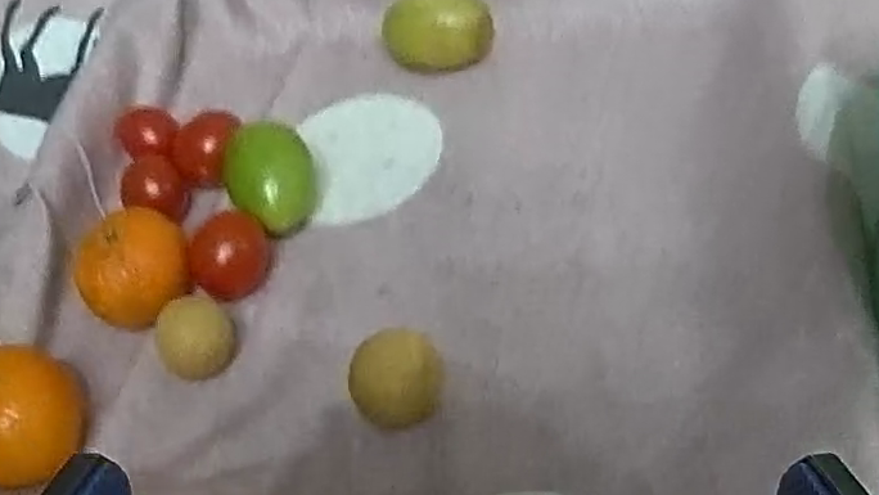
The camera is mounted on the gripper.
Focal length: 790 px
If the photo were flipped upside down, which of the yellow-green fruit at (441, 26) or the red tomato at (226, 252) would end up nearer the bottom edge? Return JSON.
=> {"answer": "the yellow-green fruit"}
Sorting the yellow-green fruit at (441, 26) and the red tomato at (226, 252) by pixel row counted from the top, smallest first, which ends up first in the list: the yellow-green fruit at (441, 26) or the red tomato at (226, 252)? Return JSON.
=> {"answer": "the yellow-green fruit"}
To set a cup at the far left of the pair in the image, next to which object should it go, the yellow-green fruit at (441, 26) or the red tomato at (226, 252)? Return JSON.
=> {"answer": "the red tomato"}
If you're looking at the yellow-green fruit at (441, 26) in the image and want to look at the red tomato at (226, 252) next, which way do you shift your gaze, right or left? Return JSON.
=> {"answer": "left"}
